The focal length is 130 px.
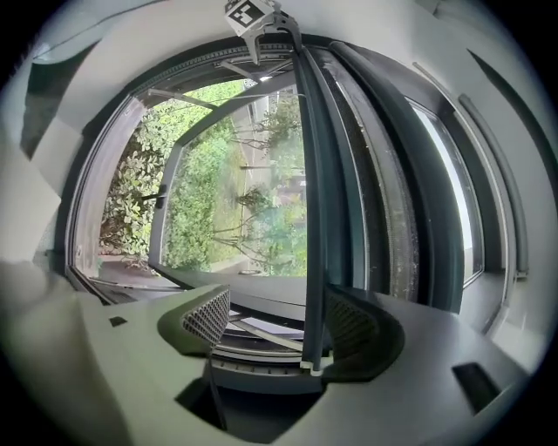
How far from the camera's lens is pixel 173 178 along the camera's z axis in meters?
0.557

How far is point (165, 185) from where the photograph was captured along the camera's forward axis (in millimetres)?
517

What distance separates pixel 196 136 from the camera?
0.541 metres

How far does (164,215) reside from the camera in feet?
1.681

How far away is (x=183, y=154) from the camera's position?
58.2 cm

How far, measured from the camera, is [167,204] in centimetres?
52.8

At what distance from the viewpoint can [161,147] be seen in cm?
58.1

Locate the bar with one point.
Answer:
[313,219]
